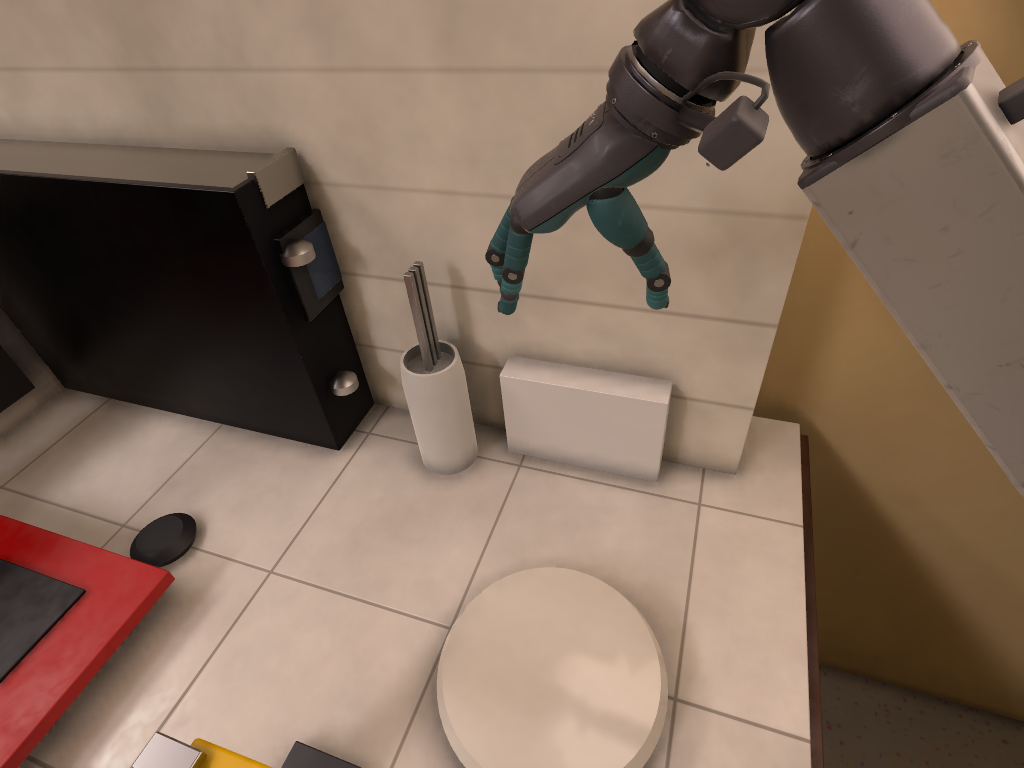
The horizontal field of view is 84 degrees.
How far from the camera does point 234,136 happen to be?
0.830 m

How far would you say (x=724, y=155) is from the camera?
26.0 centimetres

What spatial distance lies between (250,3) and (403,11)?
20.7 centimetres

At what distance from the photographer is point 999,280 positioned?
0.882 feet

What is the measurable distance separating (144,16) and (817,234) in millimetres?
975

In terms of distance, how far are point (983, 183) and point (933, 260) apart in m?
0.039

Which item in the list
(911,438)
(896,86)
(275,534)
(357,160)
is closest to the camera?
(896,86)

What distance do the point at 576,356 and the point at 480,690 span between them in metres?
0.476

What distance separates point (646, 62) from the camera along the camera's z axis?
12.05 inches

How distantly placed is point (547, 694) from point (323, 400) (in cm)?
58.5

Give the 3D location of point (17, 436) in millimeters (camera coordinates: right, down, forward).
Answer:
(-990, 105, 1147)

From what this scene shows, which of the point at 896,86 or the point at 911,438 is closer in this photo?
the point at 896,86

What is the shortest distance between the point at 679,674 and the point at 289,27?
0.932 meters

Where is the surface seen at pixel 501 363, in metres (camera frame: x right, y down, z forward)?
(-0.017, -0.034, 0.951)

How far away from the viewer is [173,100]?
82.4 cm

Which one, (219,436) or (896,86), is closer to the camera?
(896,86)

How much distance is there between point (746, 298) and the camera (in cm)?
73.2

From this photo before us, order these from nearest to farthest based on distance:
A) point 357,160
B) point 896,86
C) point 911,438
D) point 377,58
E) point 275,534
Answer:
1. point 896,86
2. point 377,58
3. point 357,160
4. point 275,534
5. point 911,438

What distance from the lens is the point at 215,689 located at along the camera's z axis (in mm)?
745

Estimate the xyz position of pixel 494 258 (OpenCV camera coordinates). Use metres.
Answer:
(-0.013, -0.094, 0.428)

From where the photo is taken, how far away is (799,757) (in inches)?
25.24

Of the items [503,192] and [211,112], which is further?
[211,112]

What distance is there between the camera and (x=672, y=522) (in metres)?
0.882
